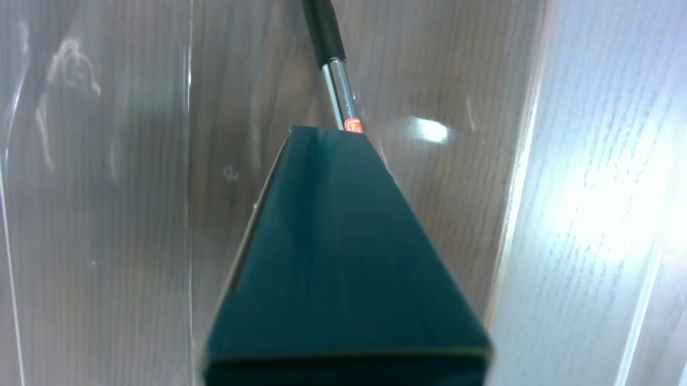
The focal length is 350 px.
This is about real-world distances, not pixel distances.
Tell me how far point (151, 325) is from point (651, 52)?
28.9cm

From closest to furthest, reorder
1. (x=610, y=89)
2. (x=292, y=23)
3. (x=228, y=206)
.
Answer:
(x=610, y=89) → (x=292, y=23) → (x=228, y=206)

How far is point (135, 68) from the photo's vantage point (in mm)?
189

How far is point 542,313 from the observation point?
164 millimetres

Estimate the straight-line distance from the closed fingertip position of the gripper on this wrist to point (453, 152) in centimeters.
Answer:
9.9

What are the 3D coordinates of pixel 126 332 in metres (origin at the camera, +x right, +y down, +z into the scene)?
(-0.140, 0.089, 0.220)

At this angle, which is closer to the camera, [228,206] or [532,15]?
[532,15]

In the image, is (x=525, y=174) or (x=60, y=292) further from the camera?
(x=60, y=292)

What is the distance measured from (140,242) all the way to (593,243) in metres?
0.24

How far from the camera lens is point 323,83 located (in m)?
0.17

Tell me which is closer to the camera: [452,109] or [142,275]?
[452,109]

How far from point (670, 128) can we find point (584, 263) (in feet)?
0.21

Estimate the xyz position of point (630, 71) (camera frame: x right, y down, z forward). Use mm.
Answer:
(117, -50, 141)

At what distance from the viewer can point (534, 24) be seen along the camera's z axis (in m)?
0.15

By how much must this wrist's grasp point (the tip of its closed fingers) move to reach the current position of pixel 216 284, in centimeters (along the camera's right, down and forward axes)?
(-7.3, 1.9, 10.4)

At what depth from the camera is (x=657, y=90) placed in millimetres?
141

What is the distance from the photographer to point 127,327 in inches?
8.61

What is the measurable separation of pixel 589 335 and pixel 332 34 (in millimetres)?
180

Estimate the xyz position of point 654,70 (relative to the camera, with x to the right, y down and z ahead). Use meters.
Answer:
(0.125, -0.050, 0.140)

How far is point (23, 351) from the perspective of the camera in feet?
0.80

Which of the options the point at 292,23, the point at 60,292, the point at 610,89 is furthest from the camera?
the point at 60,292

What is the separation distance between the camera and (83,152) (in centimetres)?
20.5

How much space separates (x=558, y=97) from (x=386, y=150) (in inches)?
3.04

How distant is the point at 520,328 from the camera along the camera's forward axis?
0.17 m

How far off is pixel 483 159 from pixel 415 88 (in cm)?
4.5

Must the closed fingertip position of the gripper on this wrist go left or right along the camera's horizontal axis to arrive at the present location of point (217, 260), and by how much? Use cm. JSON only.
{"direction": "left", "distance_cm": 7.2}

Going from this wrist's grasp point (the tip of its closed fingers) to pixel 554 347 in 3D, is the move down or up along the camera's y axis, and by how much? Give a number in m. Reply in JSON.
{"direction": "down", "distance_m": 0.040}
